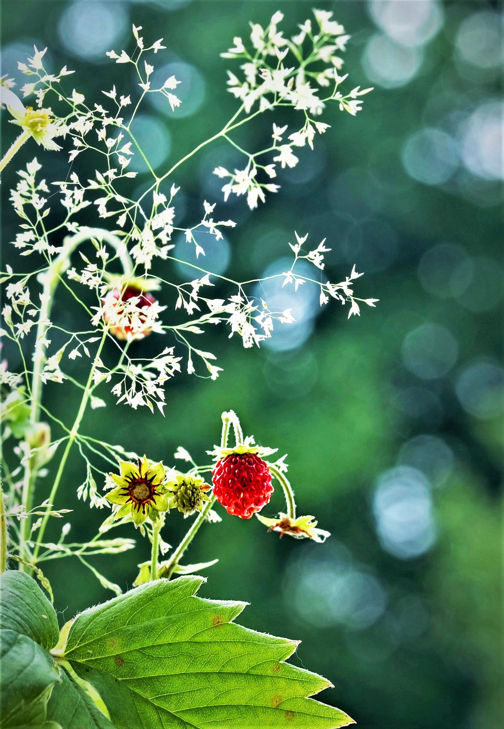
In the real world, how long is the dried flower head at <295, 527>? (in cm)
Answer: Around 1.6 cm.
Teleop here, how wide is the red wild strawberry at <242, 484> so I can set the jaws? (in cm)
Answer: Around 1.1 cm.
